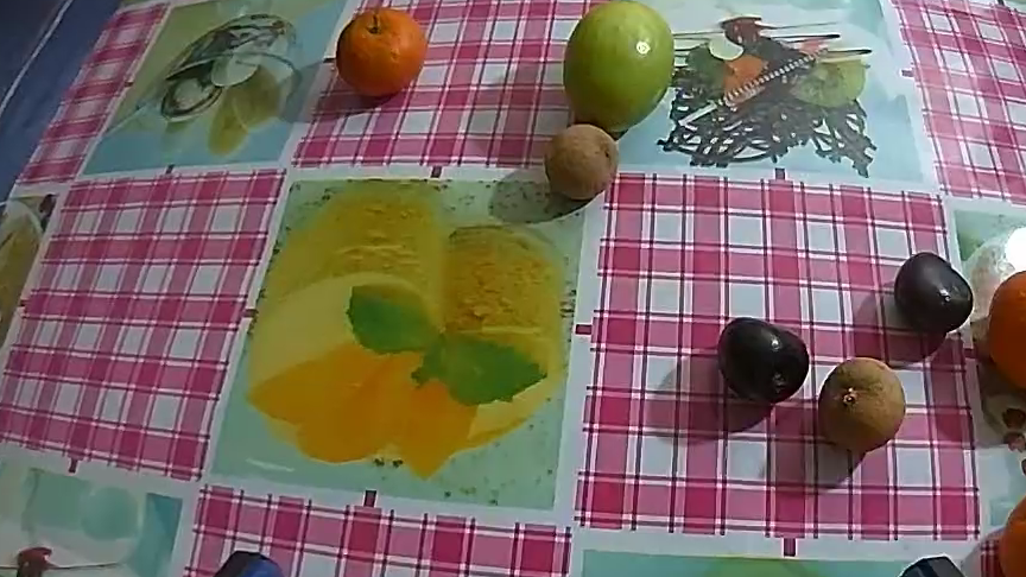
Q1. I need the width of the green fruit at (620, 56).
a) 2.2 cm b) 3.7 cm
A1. b) 3.7 cm

